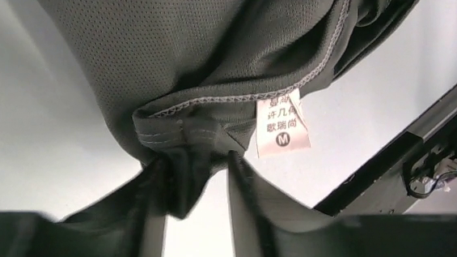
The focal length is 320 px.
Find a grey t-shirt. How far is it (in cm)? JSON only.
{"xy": [183, 21], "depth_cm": 11.5}
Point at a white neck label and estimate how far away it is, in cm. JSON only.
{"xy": [282, 122], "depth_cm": 15.0}
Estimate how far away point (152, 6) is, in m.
0.10
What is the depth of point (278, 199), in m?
0.09
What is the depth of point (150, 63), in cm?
11.7
